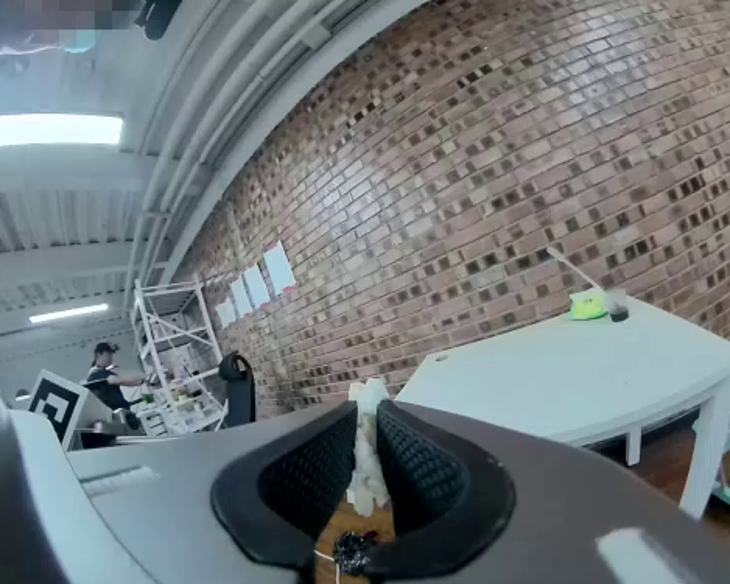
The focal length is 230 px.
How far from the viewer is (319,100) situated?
1129 millimetres

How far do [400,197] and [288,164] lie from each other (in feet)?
2.64

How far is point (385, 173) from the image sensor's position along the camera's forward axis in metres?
1.00

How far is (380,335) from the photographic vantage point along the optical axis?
3.707 feet

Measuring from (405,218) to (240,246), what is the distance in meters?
1.34

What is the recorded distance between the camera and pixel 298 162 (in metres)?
1.26

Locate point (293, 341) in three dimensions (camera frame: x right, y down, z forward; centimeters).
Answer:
(-46.7, 32.6, 147.5)

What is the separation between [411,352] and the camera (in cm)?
105.5

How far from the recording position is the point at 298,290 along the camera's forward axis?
138.6 cm

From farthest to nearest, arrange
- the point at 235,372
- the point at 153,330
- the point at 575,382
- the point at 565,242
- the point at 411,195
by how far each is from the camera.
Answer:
1. the point at 153,330
2. the point at 235,372
3. the point at 411,195
4. the point at 565,242
5. the point at 575,382

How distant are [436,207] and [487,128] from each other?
0.39 metres

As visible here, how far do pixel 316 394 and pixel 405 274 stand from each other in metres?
0.98

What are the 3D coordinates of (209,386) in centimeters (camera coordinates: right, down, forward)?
(-183.0, 112.7, 236.0)

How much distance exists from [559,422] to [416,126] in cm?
112.6

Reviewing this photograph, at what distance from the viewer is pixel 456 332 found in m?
0.94

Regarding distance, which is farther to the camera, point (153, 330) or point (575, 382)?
point (153, 330)

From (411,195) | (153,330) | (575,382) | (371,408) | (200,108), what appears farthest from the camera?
(153,330)

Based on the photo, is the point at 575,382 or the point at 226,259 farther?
the point at 226,259

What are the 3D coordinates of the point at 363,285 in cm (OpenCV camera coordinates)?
(-0.8, -3.1, 114.2)

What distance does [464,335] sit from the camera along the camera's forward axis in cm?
92.0

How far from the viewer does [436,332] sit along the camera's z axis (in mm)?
981

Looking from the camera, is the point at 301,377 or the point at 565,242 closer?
the point at 565,242

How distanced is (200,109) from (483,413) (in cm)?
238.4
